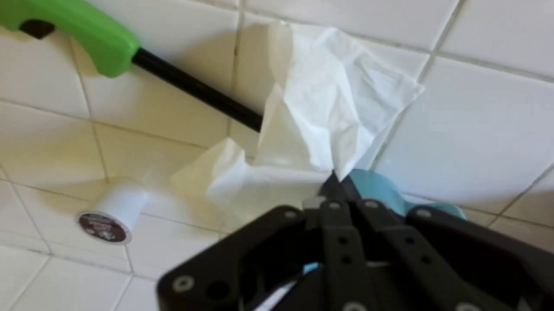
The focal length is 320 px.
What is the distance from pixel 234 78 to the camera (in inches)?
8.35

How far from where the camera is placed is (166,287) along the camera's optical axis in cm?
8.3

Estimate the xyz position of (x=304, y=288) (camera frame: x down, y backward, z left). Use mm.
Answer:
(36, -87, -7)

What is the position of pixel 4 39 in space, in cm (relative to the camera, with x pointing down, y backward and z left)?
(-8.1, -21.9, 18.9)

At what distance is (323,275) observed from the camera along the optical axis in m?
0.086

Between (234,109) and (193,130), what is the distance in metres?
0.046

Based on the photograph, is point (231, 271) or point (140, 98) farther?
point (140, 98)

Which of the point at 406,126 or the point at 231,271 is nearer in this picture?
the point at 231,271

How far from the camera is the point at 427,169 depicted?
9.33 inches

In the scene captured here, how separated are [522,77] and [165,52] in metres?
0.216

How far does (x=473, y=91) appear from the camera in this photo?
7.60 inches

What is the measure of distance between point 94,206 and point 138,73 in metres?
0.124

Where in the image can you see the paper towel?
(311,116)

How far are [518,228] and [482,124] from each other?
11.8 centimetres

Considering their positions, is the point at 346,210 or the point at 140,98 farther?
the point at 140,98

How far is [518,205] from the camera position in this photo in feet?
0.808

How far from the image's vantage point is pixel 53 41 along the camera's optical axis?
0.703ft

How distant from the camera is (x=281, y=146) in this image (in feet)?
0.516
